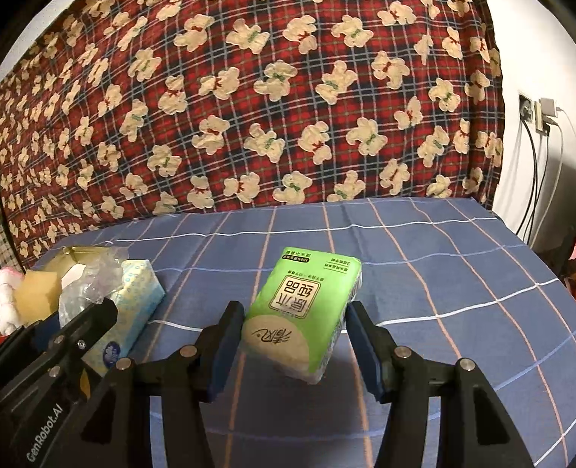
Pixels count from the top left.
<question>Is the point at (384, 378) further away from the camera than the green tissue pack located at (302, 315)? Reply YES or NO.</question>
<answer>NO</answer>
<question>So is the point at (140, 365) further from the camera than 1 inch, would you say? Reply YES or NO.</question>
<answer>YES</answer>
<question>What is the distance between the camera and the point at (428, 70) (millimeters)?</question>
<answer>~296 millimeters</answer>
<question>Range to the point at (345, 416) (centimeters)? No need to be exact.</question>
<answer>~11 centimeters</answer>
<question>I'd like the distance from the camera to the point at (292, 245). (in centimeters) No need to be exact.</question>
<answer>~32 centimeters</answer>
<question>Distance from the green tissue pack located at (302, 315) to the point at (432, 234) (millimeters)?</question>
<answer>~288 millimeters</answer>
